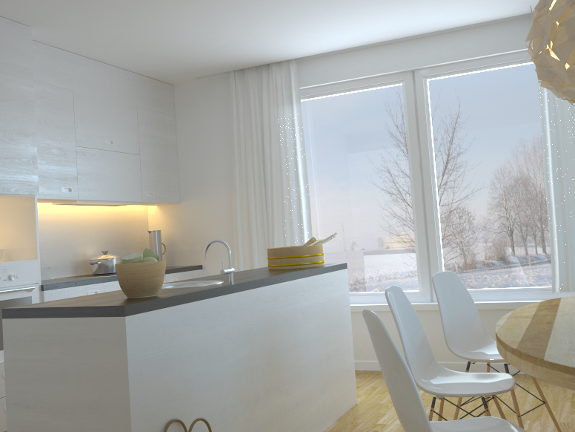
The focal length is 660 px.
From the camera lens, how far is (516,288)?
5.12 metres

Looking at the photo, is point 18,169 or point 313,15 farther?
point 313,15

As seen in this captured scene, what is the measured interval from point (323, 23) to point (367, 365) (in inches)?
110

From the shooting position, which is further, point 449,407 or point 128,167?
point 128,167

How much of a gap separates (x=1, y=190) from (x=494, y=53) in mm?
3731

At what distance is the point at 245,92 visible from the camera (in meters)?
5.95

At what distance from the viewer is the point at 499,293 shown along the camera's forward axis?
16.9 feet

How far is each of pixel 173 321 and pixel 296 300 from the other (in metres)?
1.22

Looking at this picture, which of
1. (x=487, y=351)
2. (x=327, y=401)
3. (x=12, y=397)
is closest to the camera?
(x=12, y=397)

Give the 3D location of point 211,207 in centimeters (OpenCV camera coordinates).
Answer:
(-71, -8, 616)

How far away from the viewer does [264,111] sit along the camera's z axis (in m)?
5.84

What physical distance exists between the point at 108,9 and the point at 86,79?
111cm

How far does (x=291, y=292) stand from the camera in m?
3.65

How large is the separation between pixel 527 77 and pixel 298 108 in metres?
1.90

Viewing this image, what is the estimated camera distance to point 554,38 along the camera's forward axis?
8.54 feet

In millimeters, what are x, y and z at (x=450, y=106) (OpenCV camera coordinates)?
(1327, -892, 5340)

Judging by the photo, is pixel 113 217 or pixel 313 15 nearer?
pixel 313 15

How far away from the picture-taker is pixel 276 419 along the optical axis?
11.0 ft

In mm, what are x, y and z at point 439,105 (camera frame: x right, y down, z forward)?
(1251, -911, 5376)

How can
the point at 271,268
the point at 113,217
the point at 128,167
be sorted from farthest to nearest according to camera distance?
the point at 113,217, the point at 128,167, the point at 271,268

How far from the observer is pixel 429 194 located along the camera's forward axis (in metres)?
5.38

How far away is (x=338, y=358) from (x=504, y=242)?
181cm

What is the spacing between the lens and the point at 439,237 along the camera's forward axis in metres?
5.36
